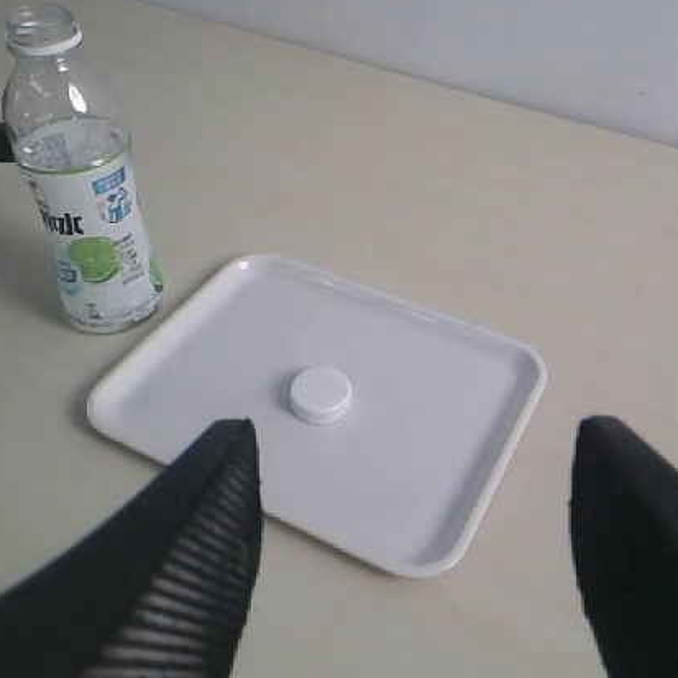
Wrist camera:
quick check: the bottle left or right of the tool tip left
quick check: the cap left or right of the tool tip left
quick check: the tray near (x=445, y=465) left or right of the tool tip right
What is the depth value of the cap in inches? Digits only. 20.8
How far ahead of the fingertips, along the gripper's axis, is the tray in inches? Digits only. 12.9
